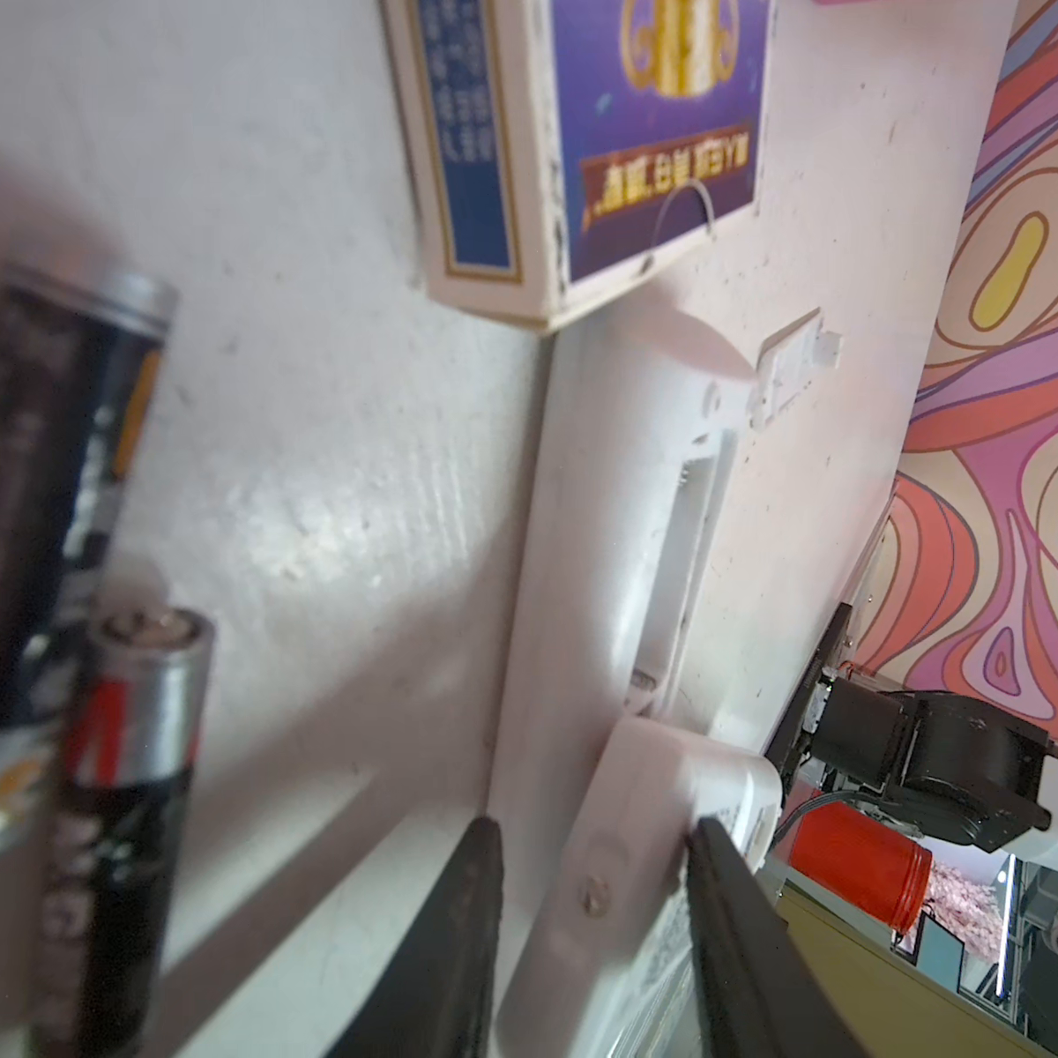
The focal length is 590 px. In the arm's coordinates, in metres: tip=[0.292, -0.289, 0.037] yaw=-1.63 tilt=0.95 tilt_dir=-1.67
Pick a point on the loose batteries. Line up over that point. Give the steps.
Loose batteries: at (35, 495)
Spot straight below the gripper: (587, 862)
Gap right in the picture ≈ -0.039 m
Gap up in the picture ≈ 0.072 m
Picture right, in the arm's axes = (cos(yaw), sin(yaw)) = (cos(-1.63), sin(-1.63)) = (-0.059, -0.998)
Picture up, in the arm's axes = (-sin(yaw), cos(yaw)) = (0.998, -0.059)
Move = gap right * picture right + gap up * picture up = -0.039 * (-0.059, -0.998) + 0.072 * (0.998, -0.059) = (0.074, 0.035) m
Target = tip + move = (0.292, -0.289) + (0.074, 0.035) = (0.366, -0.254) m
Length of the move = sqrt(0.074^2 + 0.035^2) = 0.082 m
Already lined up (within 0.02 m)? 0.082 >= 0.02, so no
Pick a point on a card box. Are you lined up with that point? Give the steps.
Card box: at (657, 137)
Spot straight below the gripper: (587, 862)
Gap right in the picture ≈ 0.026 m
Gap up in the picture ≈ 0.094 m
Picture right, in the arm's axes = (cos(yaw), sin(yaw)) = (cos(-1.63), sin(-1.63)) = (-0.059, -0.998)
Picture up, in the arm's axes = (-sin(yaw), cos(yaw)) = (0.998, -0.059)
Move = gap right * picture right + gap up * picture up = 0.026 * (-0.059, -0.998) + 0.094 * (0.998, -0.059) = (0.092, -0.031) m
Target = tip + move = (0.292, -0.289) + (0.092, -0.031) = (0.384, -0.320) m
Length of the move = sqrt(0.092^2 + (-0.031)^2) = 0.097 m
Lined up (within 0.02 m)? 0.097 >= 0.02, so no
